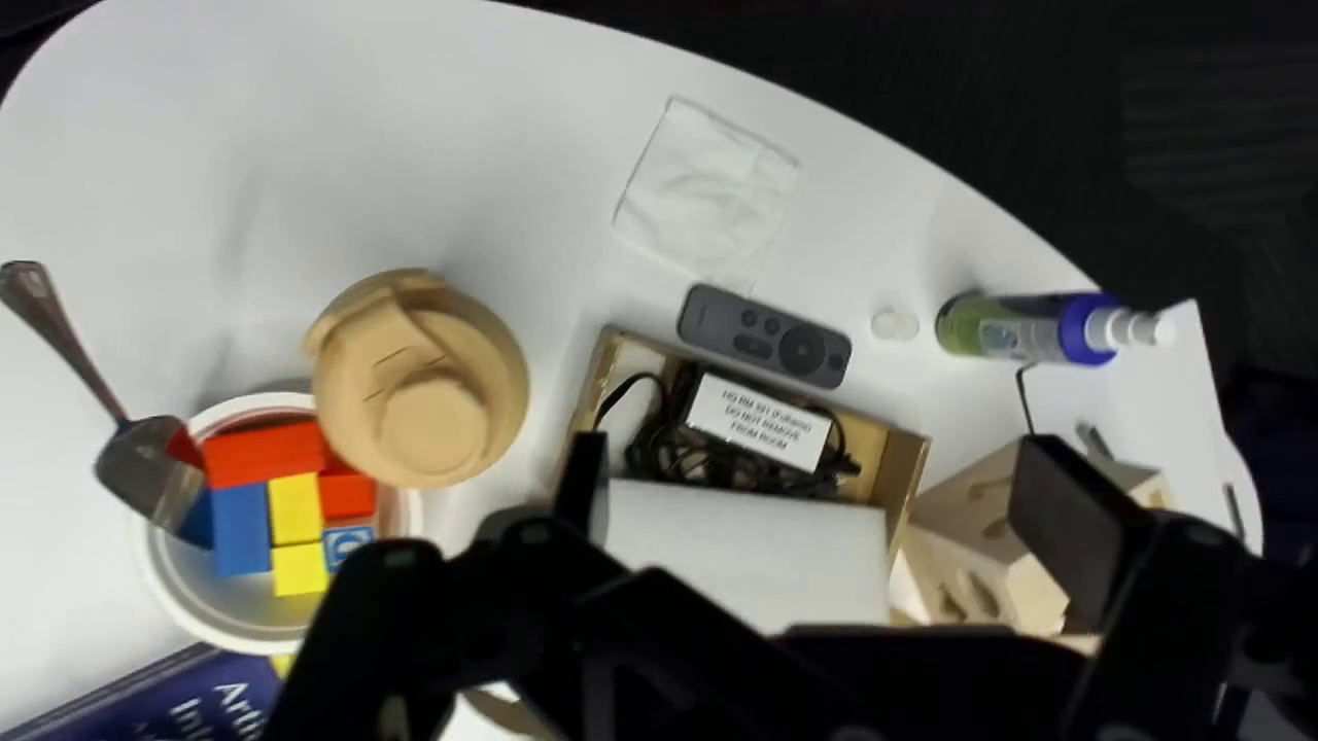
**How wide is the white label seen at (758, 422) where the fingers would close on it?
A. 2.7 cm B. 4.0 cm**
B

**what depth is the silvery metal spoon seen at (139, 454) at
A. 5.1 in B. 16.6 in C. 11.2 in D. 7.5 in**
B

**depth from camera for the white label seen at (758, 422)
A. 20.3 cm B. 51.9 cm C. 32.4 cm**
B

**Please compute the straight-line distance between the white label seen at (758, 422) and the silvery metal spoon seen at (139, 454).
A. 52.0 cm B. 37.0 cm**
B

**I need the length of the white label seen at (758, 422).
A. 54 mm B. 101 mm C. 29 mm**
B

